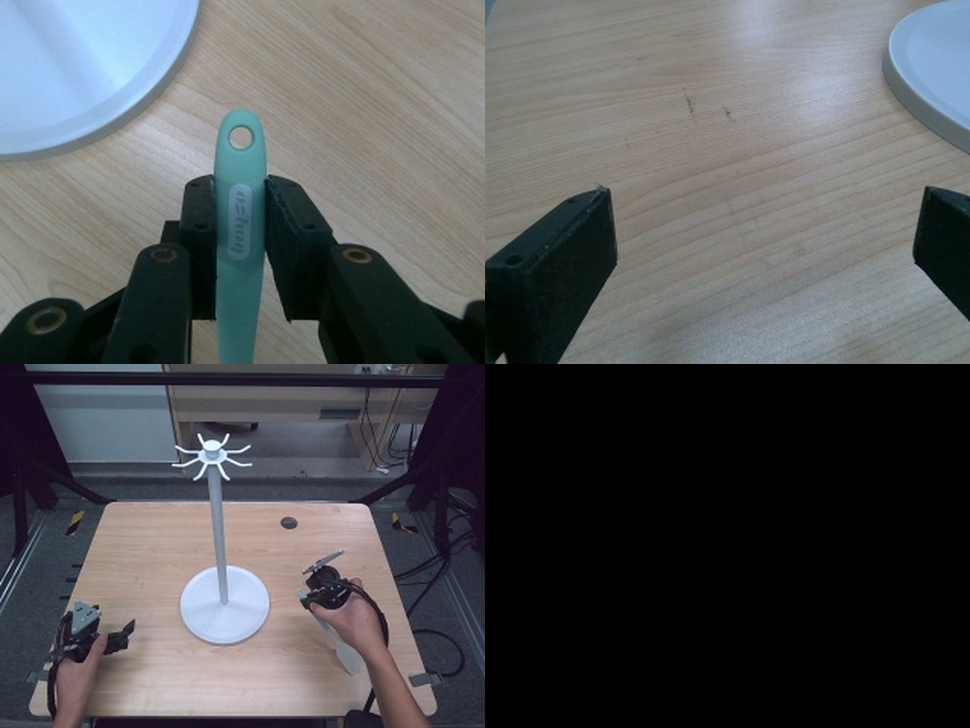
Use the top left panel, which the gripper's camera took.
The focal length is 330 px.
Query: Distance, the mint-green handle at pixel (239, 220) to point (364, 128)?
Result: 0.122 m.
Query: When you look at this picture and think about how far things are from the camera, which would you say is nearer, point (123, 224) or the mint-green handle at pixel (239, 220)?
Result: The mint-green handle at pixel (239, 220).
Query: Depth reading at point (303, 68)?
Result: 0.196 m.
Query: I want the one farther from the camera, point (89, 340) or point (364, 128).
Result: Point (364, 128).
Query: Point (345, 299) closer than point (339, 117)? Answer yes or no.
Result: Yes.
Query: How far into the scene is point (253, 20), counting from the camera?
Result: 0.200 m.
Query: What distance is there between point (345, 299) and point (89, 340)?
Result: 0.048 m.
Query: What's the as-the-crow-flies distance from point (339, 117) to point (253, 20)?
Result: 0.078 m.
